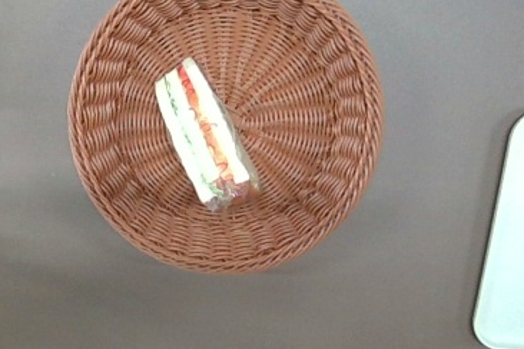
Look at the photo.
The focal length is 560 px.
If you resized a life-size image of the sandwich to match the actual dimensions of the round reddish-brown wicker basket at (309, 205), would you be shrinking it? Answer in JSON.
Answer:
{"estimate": "no"}
When resizing the outline of the round reddish-brown wicker basket at (309, 205) to match the sandwich, would a scale factor below 1 be an error? Answer in JSON.
Answer:
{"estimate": "no"}
